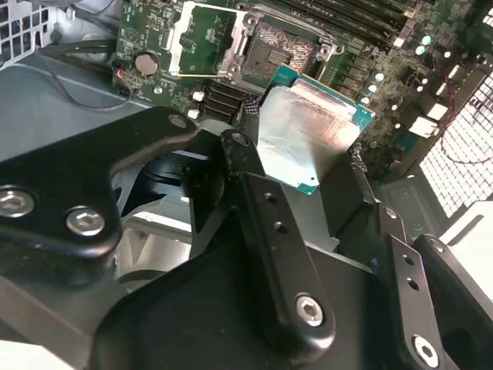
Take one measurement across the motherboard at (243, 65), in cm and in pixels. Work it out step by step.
True size ≈ 30.8 cm
Opposite edges: (116, 65), (456, 65)
Size in pixels = 456 - 116 = 340 px
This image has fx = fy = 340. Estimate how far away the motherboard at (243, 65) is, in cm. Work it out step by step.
Depth = focal length × true size / size in pixels = 340 × 30.8 / 340 = 30.8 cm
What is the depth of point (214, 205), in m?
0.104
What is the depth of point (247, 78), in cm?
32.5
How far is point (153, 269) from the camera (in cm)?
39.0
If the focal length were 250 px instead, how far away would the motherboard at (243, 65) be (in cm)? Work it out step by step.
Depth = focal length × true size / size in pixels = 250 × 30.8 / 340 = 22.6 cm
